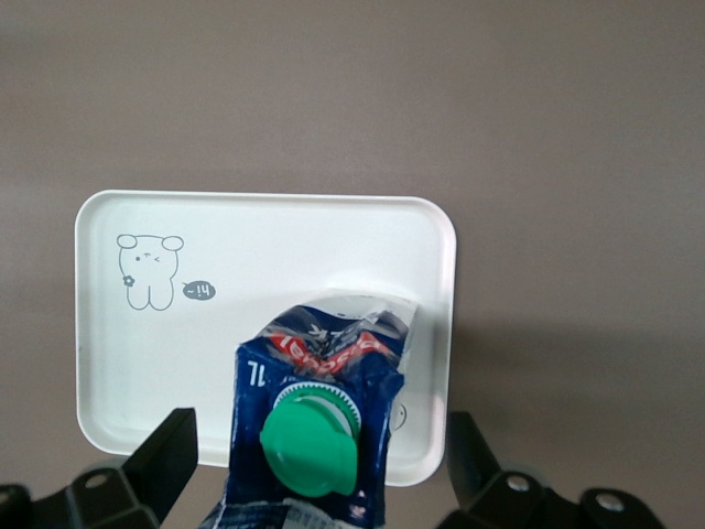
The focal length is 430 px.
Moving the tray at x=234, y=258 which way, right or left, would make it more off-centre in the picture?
Left
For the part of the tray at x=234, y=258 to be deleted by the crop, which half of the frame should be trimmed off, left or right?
Left
